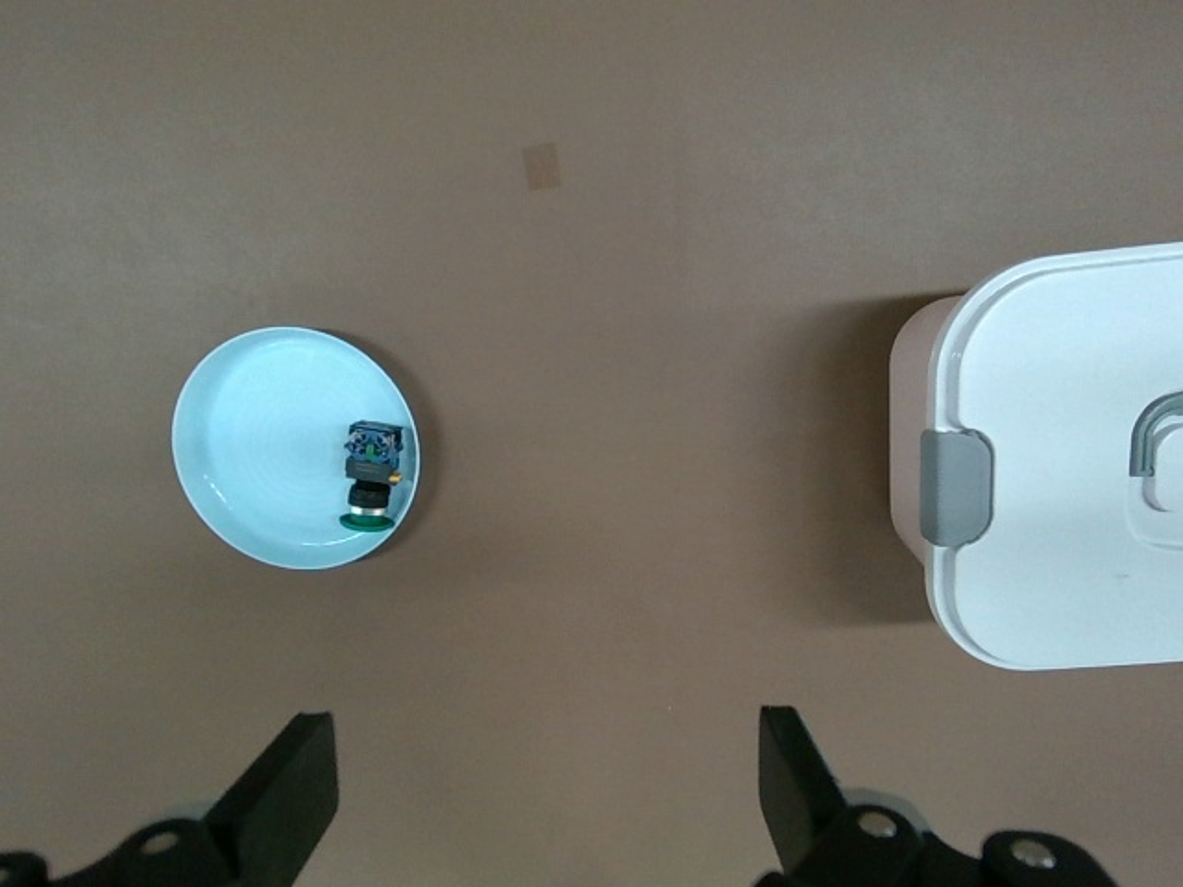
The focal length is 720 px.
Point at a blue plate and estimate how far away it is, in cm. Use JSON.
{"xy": [268, 405], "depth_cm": 53.7}
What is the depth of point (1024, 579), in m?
0.40
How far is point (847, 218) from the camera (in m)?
0.51
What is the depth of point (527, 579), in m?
0.57
